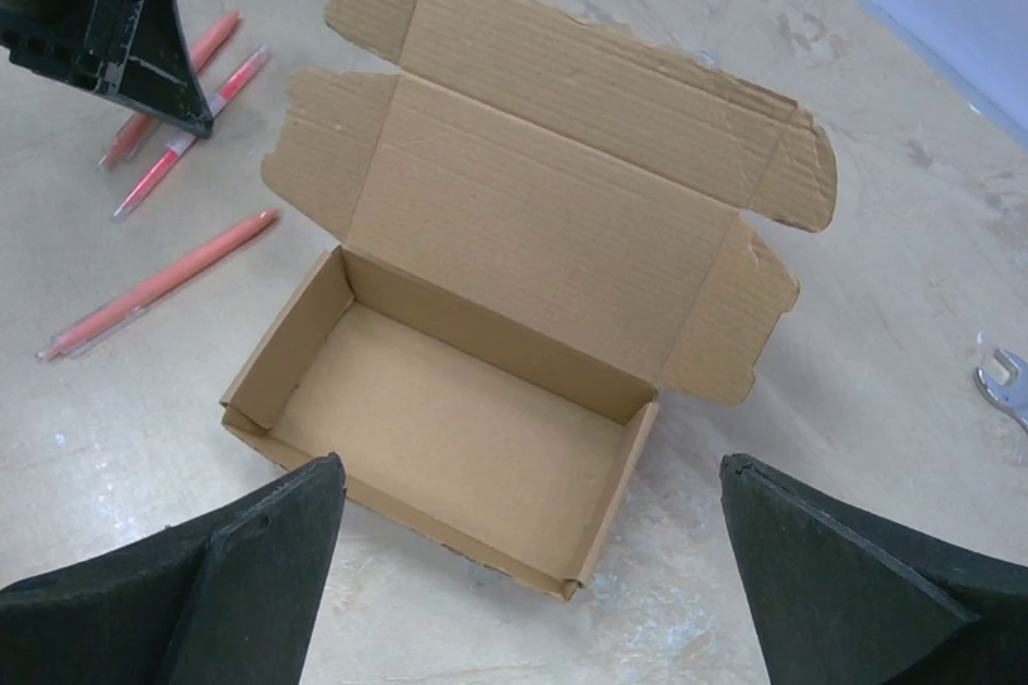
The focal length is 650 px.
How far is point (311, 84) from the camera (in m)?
0.302
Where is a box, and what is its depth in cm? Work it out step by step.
Pixel: (554, 281)
Endpoints: (262, 169), (750, 382)
Apparent size = √((750 - 262)² + (382 - 169)²) = 532 px
Physical size ≈ 24.6 cm
Depth = focal length · physical size / apparent size = 650 · 24.6 / 532 = 30.1 cm
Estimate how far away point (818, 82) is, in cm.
46.2
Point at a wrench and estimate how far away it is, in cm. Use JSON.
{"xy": [1015, 394], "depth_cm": 36.9}
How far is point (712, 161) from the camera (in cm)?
28.0
